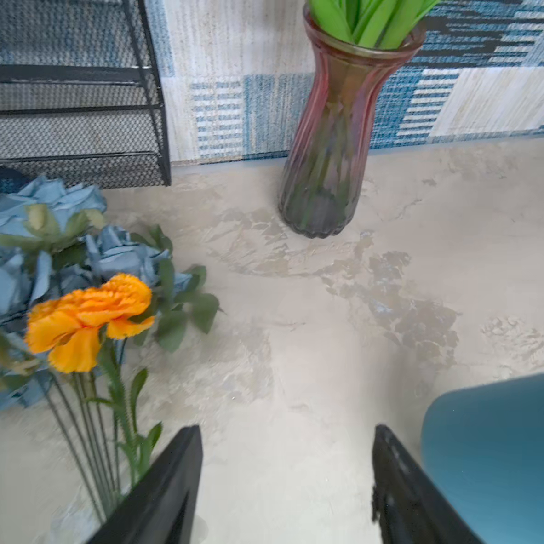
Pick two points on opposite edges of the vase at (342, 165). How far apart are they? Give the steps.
True size ≈ 20.0 cm
Edges: (332, 234), (361, 47)
Size in the image = √((361 − 332)² + (234 − 47)²) = 189 px
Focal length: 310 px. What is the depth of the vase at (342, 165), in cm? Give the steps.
Distance = focal length × true size / size in the image = 310 × 20.0 / 189 = 32.8 cm
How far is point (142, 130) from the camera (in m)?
0.39
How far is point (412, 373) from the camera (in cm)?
32.8
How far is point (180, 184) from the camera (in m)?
0.43
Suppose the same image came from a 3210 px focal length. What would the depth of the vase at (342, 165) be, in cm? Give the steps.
Distance = focal length × true size / size in the image = 3210 × 20.0 / 189 = 339.7 cm
